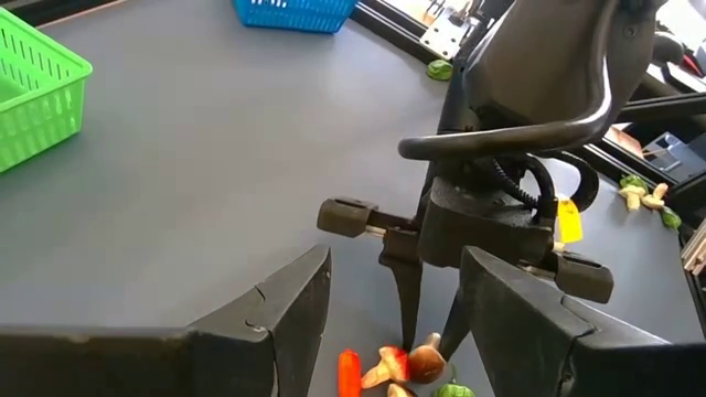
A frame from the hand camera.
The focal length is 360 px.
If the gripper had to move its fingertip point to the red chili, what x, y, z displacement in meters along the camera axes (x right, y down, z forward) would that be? (-0.015, 0.082, 0.117)
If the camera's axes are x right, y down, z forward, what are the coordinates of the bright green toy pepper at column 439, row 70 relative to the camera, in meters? (0.114, -0.181, 0.487)
